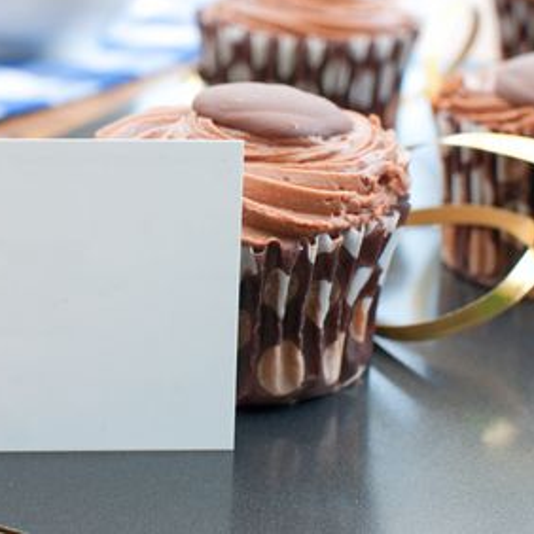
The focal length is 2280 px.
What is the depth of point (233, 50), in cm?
69.8
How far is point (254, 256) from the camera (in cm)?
48.1
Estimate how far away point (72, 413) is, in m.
0.475
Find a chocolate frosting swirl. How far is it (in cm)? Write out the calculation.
Pixel: (294, 167)
Edges: (101, 129), (404, 197)
Apparent size = √((404 − 101)² + (197 − 129)²) = 311 px
Physical size ≈ 6.8 cm
Distance = focal length × physical size / apparent size = 2280 × 6.8 / 311 = 49.9 cm
